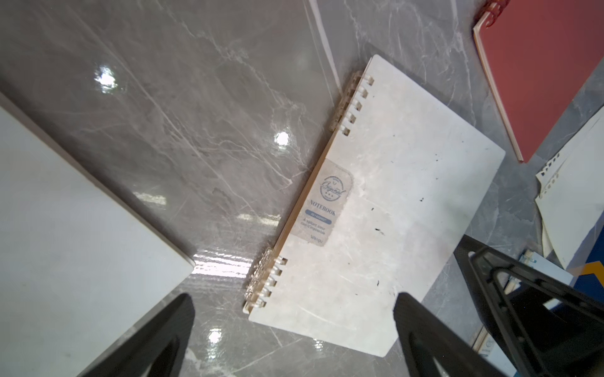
Imagine someone sliding the small frosted notebook at x=397, y=186 over to the red notebook at x=539, y=40. Right or left, in the image? Answer: right
In the image, should the small frosted notebook at x=397, y=186 move up or down to reach the red notebook at x=539, y=40? Answer: up
